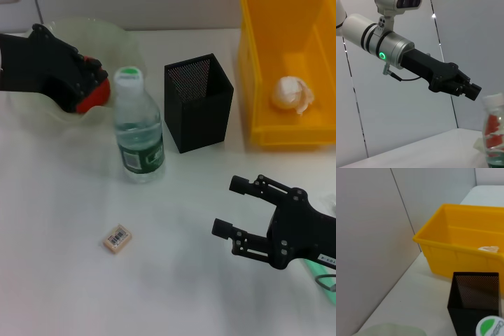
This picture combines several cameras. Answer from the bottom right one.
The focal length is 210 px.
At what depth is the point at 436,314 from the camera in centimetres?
43.4

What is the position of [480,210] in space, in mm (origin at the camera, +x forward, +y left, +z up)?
(466, -133, 91)

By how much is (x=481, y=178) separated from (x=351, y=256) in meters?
0.607

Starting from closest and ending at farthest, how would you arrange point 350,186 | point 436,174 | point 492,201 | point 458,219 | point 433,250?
point 350,186
point 433,250
point 458,219
point 436,174
point 492,201

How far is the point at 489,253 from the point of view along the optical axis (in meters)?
0.356

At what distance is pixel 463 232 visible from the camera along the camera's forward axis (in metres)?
0.526

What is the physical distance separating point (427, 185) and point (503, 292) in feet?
1.094

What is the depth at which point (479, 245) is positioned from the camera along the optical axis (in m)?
0.524

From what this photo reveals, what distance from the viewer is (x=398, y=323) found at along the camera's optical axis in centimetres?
44.1

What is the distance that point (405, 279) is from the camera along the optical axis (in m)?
0.532

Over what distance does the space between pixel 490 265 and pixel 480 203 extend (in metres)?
0.390

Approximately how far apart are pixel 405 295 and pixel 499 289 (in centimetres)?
23.5

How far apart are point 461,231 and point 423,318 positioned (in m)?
0.230

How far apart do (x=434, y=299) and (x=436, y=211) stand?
7.97 inches

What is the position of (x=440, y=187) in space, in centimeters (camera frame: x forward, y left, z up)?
(62.4, -5.9, 18.8)

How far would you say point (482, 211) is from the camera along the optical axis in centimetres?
46.5

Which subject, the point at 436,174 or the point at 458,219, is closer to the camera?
the point at 458,219

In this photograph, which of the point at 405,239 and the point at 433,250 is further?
the point at 405,239

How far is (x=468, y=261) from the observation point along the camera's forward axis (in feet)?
1.321

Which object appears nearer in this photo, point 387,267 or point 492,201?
point 387,267

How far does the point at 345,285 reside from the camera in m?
0.407

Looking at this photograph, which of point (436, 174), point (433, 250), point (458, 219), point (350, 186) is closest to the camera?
point (350, 186)

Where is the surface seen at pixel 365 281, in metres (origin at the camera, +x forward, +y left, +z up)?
(0.446, 0.113, -0.061)
